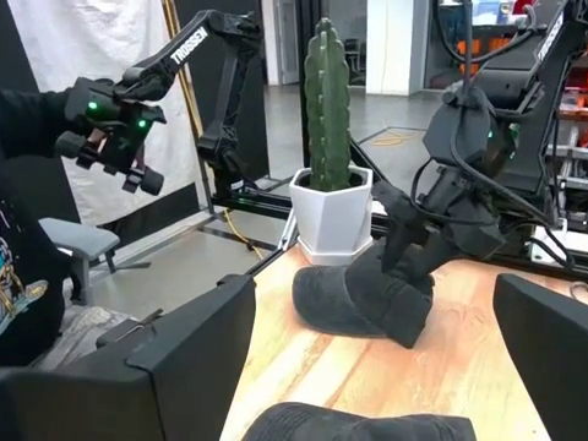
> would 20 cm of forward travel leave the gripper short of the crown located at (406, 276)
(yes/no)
yes
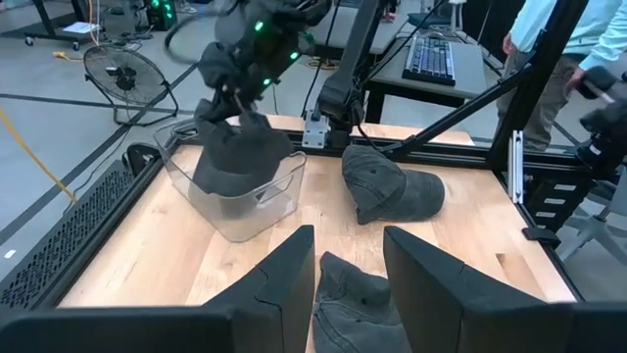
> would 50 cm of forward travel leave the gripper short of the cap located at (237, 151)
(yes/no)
no
